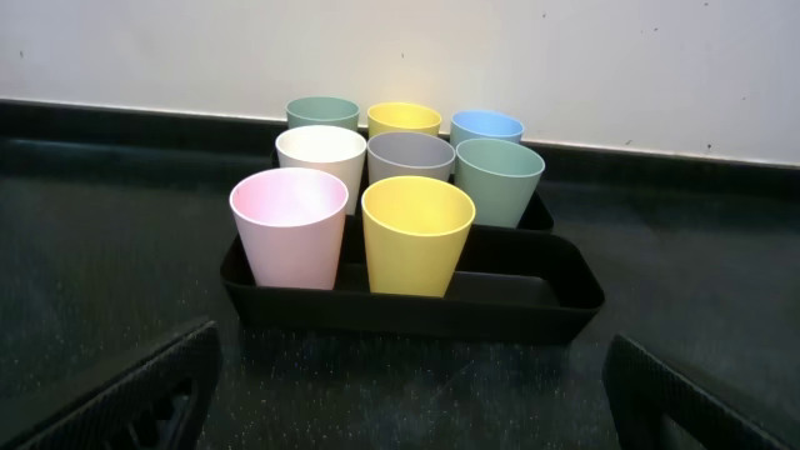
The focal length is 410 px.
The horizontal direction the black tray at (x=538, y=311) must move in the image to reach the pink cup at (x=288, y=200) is left.
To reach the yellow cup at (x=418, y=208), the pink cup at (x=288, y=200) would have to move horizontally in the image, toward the right.
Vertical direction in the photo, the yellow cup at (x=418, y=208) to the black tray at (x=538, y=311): down.
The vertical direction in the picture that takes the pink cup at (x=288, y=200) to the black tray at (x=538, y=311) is down.
